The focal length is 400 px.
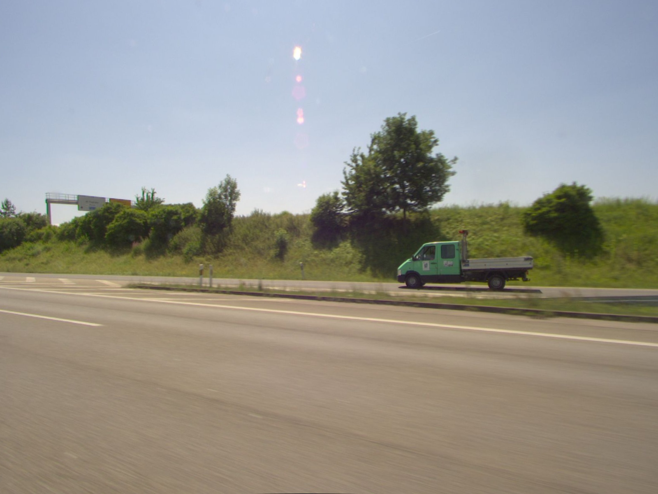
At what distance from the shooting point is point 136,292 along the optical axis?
15.4 metres

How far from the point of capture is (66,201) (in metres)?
66.7

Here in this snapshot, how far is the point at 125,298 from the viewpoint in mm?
13460

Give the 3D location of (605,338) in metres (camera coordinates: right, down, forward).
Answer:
(5.18, 1.65, 7.91)

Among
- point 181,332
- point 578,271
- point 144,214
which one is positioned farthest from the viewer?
point 144,214

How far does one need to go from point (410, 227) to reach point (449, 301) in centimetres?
1822

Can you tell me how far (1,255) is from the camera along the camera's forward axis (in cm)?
4779

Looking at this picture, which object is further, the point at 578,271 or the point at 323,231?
the point at 323,231

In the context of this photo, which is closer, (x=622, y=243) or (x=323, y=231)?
(x=622, y=243)

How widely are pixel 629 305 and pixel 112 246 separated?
44.2m

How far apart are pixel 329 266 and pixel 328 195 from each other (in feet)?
22.1

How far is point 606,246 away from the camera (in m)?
23.4

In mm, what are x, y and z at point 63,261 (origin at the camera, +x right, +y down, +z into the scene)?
(-28399, 1484, 41525)

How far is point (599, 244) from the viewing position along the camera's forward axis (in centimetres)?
2369

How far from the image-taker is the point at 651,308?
11694 mm

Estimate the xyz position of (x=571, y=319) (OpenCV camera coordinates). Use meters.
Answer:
(5.84, 1.70, 10.12)

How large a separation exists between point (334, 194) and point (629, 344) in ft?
87.3

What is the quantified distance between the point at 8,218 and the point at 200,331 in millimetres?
60043

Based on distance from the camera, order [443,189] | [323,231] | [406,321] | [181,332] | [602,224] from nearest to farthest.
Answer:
[181,332]
[406,321]
[602,224]
[443,189]
[323,231]

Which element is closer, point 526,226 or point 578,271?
point 578,271

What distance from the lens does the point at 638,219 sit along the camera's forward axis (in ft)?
81.1

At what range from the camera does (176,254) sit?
36.8 m

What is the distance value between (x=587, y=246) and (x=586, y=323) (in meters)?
17.1
